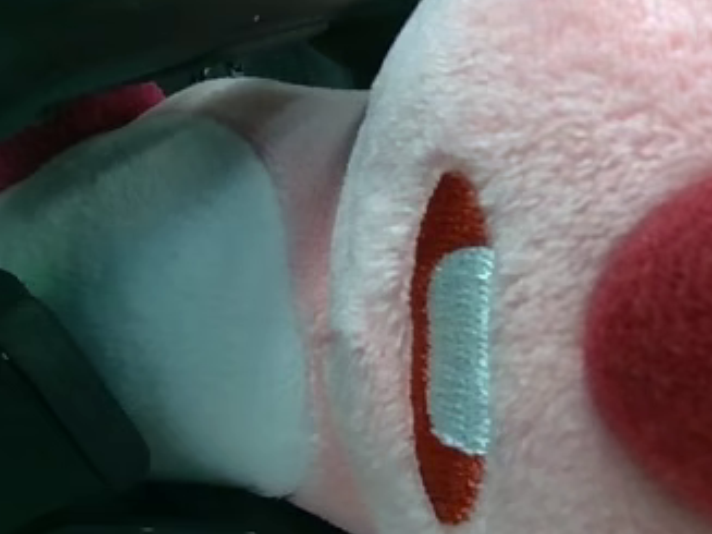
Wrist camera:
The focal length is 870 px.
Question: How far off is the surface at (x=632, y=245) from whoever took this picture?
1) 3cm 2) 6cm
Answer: 2

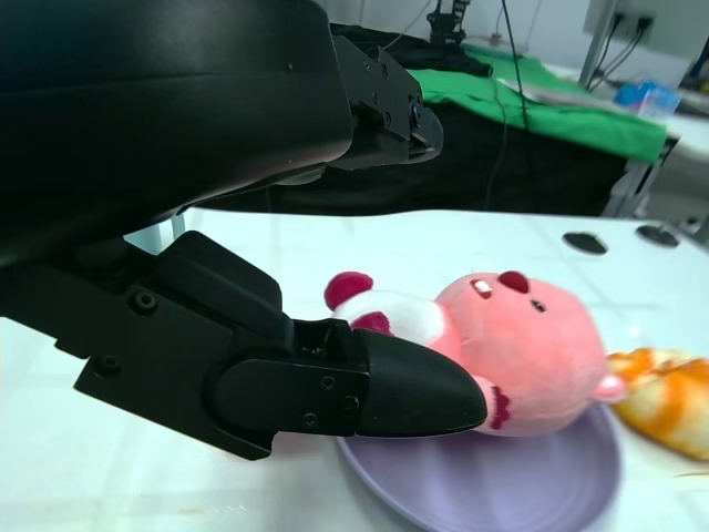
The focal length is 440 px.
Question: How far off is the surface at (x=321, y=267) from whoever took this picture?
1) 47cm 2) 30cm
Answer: 1

